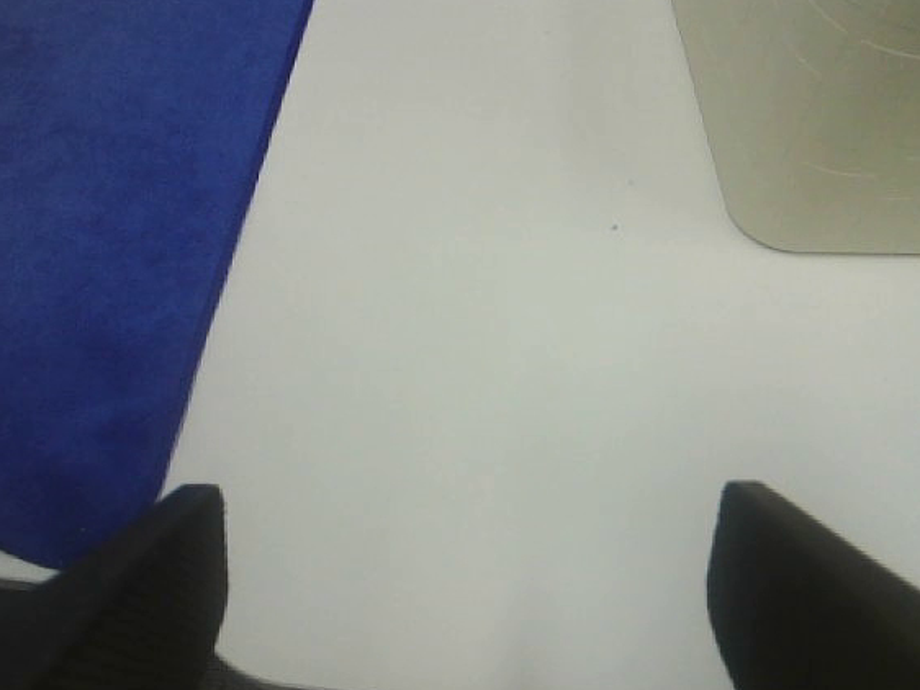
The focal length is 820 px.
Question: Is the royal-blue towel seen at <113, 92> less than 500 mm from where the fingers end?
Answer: Yes.

